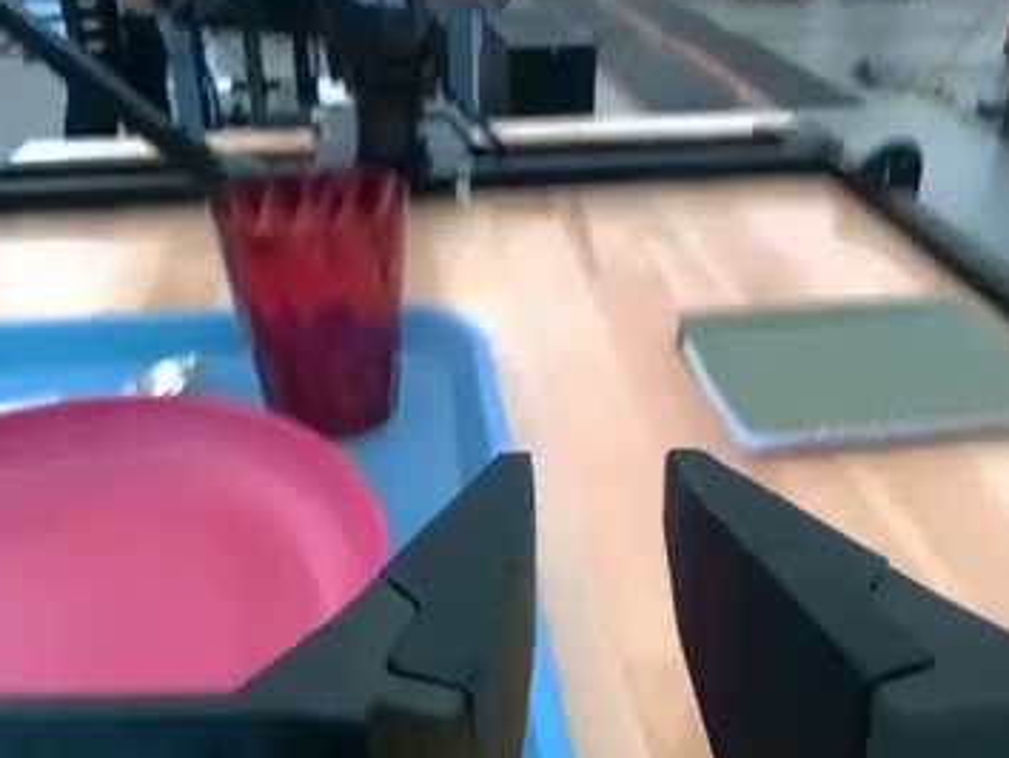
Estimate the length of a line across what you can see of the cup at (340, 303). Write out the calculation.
Real span ≈ 7.3 cm
Endpoints: (235, 303), (400, 303)
Span in the image = 400 - 235 = 165 px
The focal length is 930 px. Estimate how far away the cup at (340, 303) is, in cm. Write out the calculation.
Depth = focal length × real span / span in the image = 930 × 7.3 / 165 = 41.1 cm
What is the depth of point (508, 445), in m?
0.404
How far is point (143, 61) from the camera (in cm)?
191.4
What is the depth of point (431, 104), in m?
0.767
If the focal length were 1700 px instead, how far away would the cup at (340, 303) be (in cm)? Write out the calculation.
Depth = focal length × real span / span in the image = 1700 × 7.3 / 165 = 75.2 cm
